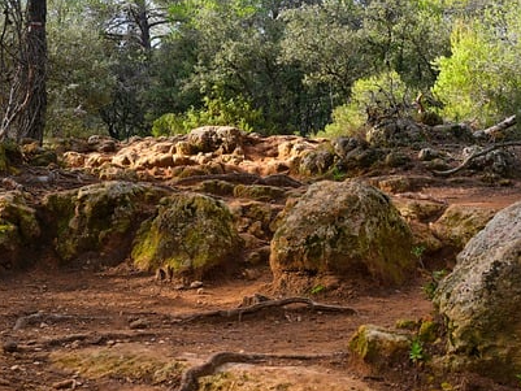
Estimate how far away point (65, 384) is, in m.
3.67
